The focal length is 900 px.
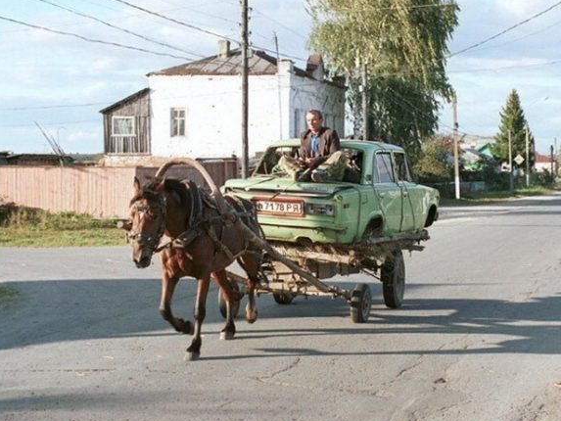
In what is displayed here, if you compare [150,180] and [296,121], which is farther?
[296,121]

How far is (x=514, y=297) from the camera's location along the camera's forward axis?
1322 cm

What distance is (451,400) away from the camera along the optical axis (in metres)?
7.32

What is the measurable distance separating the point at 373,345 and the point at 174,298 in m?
4.45

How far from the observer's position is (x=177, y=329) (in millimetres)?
8756

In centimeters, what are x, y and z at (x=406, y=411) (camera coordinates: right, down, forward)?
(97, 155, 696)

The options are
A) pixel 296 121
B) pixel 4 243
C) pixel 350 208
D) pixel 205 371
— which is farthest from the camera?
pixel 296 121

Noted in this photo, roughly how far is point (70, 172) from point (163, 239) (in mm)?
23953

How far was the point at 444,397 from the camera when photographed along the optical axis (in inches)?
292

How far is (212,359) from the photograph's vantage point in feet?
28.3

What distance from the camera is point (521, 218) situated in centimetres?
3541

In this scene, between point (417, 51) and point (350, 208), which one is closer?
point (350, 208)

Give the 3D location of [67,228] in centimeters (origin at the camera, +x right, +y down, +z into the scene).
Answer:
(-690, 59, 2933)

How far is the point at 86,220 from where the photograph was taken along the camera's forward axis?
30.3m

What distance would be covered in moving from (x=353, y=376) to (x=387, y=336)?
2.10 m

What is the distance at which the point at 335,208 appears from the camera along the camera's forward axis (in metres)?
10.1

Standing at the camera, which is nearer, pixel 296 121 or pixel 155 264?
pixel 155 264

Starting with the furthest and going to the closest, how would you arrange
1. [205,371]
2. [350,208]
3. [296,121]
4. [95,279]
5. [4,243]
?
[296,121]
[4,243]
[95,279]
[350,208]
[205,371]

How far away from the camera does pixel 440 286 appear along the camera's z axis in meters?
14.4

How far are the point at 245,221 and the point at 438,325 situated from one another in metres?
2.80

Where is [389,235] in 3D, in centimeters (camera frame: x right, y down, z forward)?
(138, 32, 1148)

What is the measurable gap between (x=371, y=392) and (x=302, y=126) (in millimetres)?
39367

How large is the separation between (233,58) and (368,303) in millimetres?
37008
